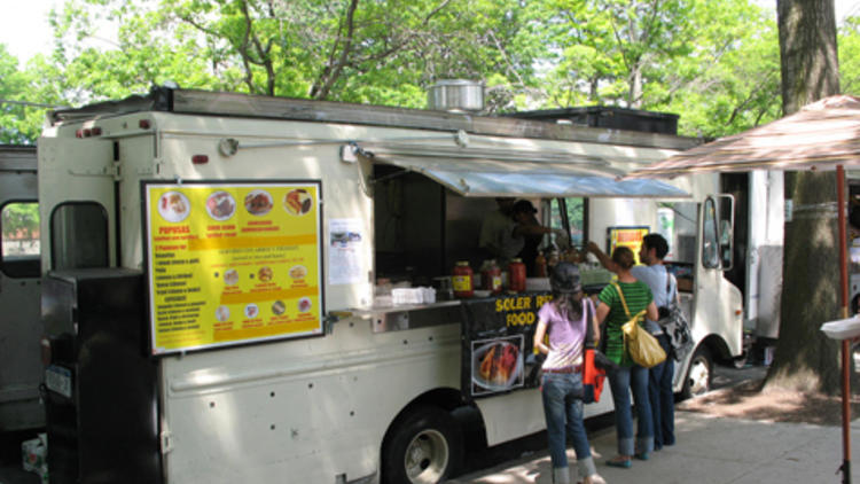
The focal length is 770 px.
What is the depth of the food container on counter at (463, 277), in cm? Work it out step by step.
Edges: (462, 261), (462, 298)
True size ≈ 27.1 cm
Size in the image = 298 - 261 = 37 px
Distance = focal length * true size / size in the image = 770 * 27.1 / 37 = 564.0 cm
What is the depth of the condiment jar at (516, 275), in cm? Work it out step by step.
Edges: (517, 258), (517, 292)
True size ≈ 26.8 cm
Size in the image = 292 - 258 = 34 px
Distance = focal length * true size / size in the image = 770 * 26.8 / 34 = 606.9 cm
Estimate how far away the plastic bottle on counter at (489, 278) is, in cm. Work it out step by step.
Edges: (489, 259), (492, 292)
True size ≈ 25.1 cm
Size in the image = sqrt((492 - 489)^2 + (292 - 259)^2) = 33 px
Distance = focal length * true size / size in the image = 770 * 25.1 / 33 = 585.7 cm
